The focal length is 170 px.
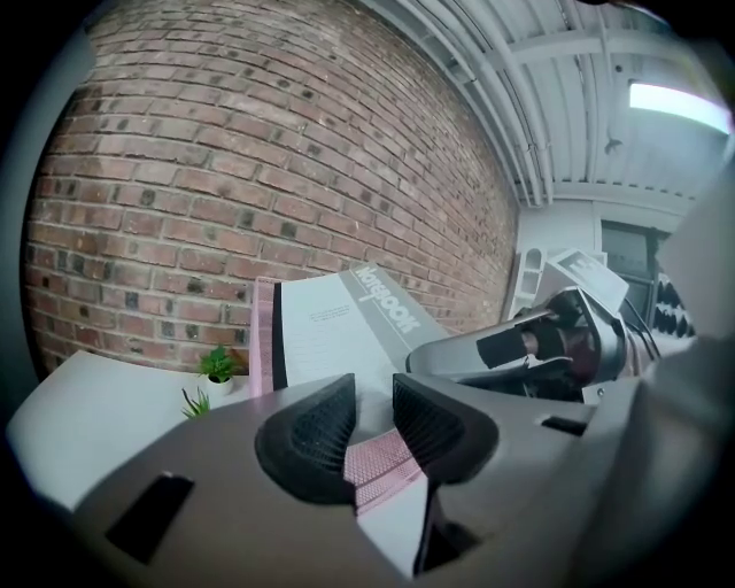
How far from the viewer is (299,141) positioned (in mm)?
346

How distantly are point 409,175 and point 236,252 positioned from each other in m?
0.624

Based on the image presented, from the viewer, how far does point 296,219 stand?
0.399 metres

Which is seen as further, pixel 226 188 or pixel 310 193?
pixel 310 193

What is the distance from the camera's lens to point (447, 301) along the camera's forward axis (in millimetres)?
908

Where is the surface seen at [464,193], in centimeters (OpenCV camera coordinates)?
(53.8, -55.4, 82.8)

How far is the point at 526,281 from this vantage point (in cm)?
154.2

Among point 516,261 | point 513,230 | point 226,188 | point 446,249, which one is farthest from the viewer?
point 516,261

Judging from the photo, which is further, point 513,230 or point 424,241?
point 513,230

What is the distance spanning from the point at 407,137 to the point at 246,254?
694 mm

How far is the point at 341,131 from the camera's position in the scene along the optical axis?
39.7 cm

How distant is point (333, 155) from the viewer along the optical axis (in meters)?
0.407

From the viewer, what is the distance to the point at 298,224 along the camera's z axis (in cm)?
40.3

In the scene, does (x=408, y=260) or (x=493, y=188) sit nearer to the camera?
(x=408, y=260)

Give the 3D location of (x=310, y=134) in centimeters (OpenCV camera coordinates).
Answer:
(-15.5, -41.9, 35.5)

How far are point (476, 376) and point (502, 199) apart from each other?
190.1cm

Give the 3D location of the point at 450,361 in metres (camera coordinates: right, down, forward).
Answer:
(0.049, 0.042, 0.094)

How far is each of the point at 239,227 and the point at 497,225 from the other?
1.739 metres

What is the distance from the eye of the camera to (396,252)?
2.016 feet

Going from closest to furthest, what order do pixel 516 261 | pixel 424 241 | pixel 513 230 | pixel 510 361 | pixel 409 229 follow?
1. pixel 510 361
2. pixel 409 229
3. pixel 424 241
4. pixel 513 230
5. pixel 516 261

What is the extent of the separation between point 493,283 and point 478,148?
1.115 m

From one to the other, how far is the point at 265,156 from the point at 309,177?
121mm

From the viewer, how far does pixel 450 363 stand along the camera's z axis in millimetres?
93
